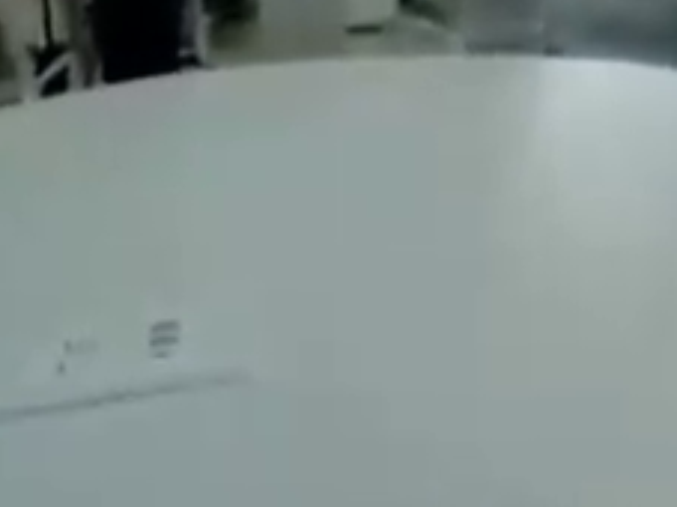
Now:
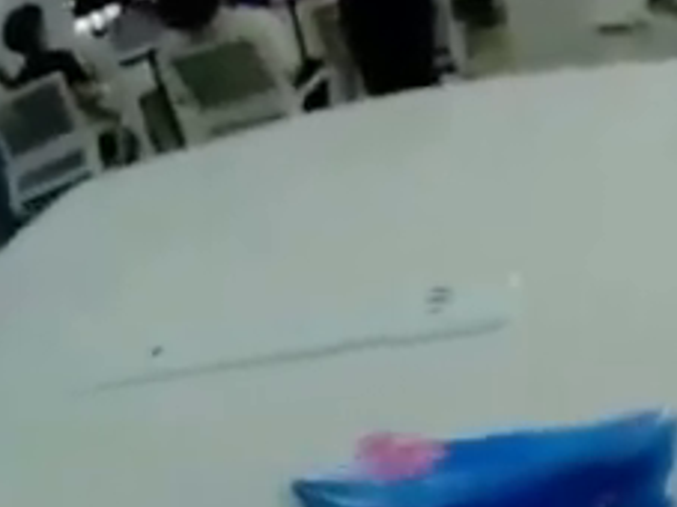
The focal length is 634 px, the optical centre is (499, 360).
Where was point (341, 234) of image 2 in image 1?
[54, 245]
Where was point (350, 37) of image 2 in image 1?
[96, 23]
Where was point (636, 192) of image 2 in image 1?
[401, 199]
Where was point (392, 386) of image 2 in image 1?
[111, 461]
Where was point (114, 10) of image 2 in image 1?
out of view
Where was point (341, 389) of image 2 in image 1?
[48, 465]
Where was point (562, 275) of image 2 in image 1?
[318, 303]
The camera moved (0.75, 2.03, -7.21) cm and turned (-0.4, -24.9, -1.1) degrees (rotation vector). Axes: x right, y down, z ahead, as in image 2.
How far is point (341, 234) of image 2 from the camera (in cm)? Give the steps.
In image 1: (54, 245)
Lens distortion: too large to triangulate
Depth by eye: about 46.7 cm
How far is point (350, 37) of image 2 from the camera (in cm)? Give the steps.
In image 1: (96, 23)
Lens distortion: too large to triangulate
Depth by eye: about 223.9 cm
